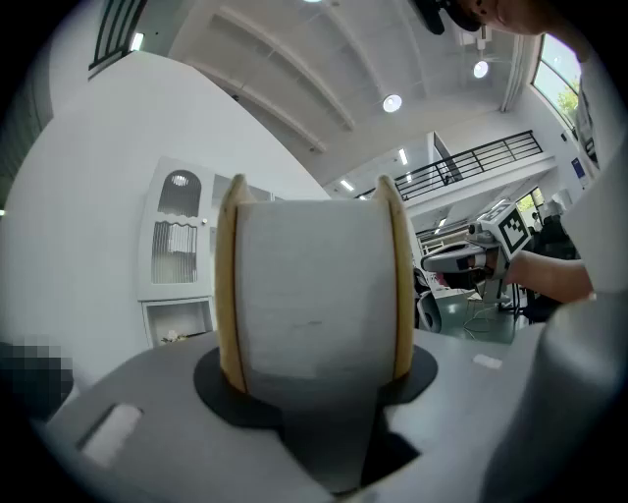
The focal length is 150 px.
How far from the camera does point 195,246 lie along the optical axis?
0.516m

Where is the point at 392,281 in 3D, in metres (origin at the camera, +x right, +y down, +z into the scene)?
(0.034, 0.014, 0.061)

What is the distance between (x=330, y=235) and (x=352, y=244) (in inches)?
0.42

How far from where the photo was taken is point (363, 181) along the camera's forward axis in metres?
5.176

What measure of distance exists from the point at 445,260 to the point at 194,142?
1.461 m

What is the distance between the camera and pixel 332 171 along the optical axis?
15.329 ft

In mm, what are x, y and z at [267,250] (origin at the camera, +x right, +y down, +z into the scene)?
(-21, 0, 63)

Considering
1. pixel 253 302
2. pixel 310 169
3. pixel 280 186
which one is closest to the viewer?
pixel 253 302

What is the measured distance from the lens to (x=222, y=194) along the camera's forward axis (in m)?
0.812

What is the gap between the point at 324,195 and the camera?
2.006 meters

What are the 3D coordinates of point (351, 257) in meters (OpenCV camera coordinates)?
(0.016, 0.004, 0.064)

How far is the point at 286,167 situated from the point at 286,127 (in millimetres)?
3418

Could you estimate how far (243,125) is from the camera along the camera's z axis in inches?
45.05

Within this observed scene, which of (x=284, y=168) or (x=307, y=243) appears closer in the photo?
(x=307, y=243)

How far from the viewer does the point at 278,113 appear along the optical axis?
10.137 ft

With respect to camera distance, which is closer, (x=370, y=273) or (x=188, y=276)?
(x=370, y=273)

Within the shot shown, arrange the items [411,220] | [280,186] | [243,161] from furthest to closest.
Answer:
[411,220], [280,186], [243,161]

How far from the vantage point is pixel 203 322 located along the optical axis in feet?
2.066

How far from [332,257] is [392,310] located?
37 mm

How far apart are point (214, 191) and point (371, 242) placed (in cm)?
101.1

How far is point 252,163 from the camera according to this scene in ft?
3.791

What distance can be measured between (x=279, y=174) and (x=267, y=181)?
21.1cm

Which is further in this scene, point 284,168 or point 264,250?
point 284,168
